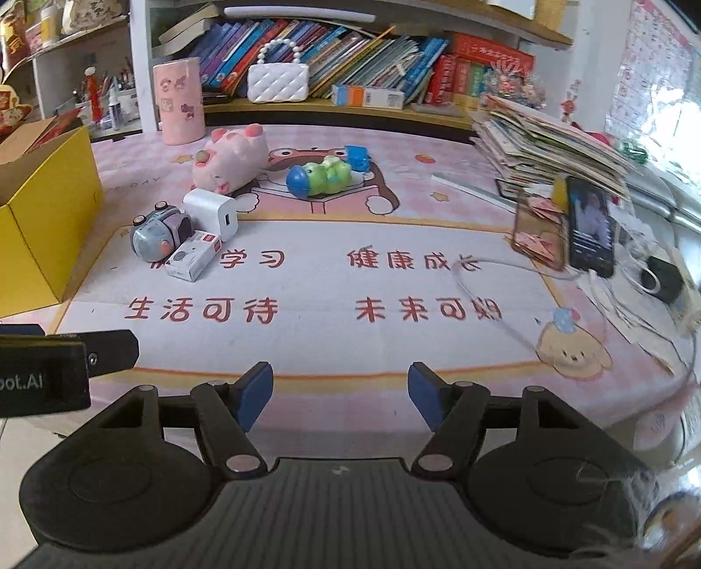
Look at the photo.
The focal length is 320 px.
Tell me the distance from the viewpoint to pixel x=253, y=309. Give it in cm.
about 26.2 cm
For this image, determine the depth of pixel x=362, y=322. Give it in cm.
about 26.2 cm
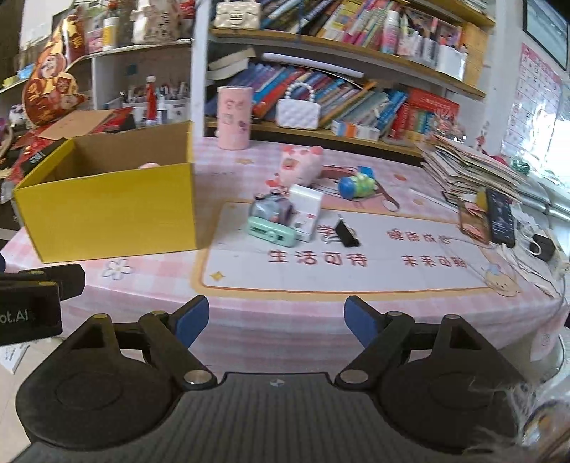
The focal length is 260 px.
Tell me the distance from the viewpoint to pixel x=358, y=285. Give it in cm.
about 31.8 cm
For this image, determine the depth of pixel x=132, y=48. Give it in cm.
about 61.2 cm
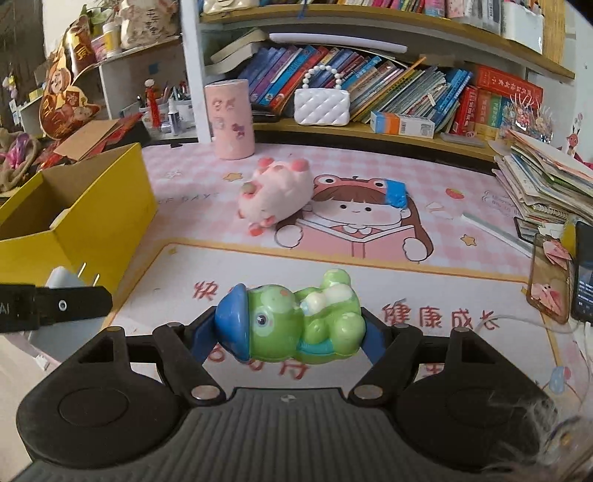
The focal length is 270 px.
Tell me the distance from the viewpoint to pixel x=322, y=12. Give it in cm.
about 42.7 cm
For this image, determine the depth of pixel x=358, y=228. Give it in cm.
about 36.4 cm
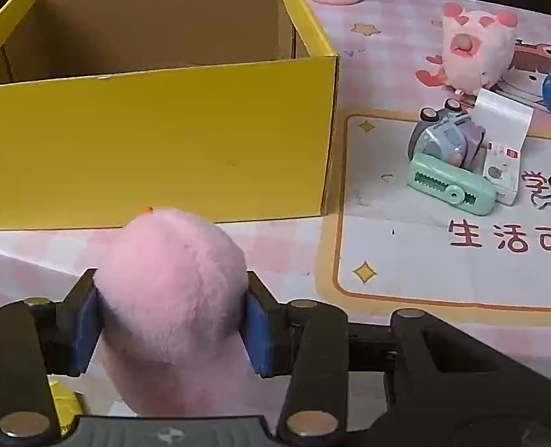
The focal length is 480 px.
Tell me the distance from the viewpoint to pixel x=306, y=202. Give it in cm.
about 32.9 cm
For this image, determine the depth of pixel x=462, y=79. Give it in cm.
about 42.9 cm
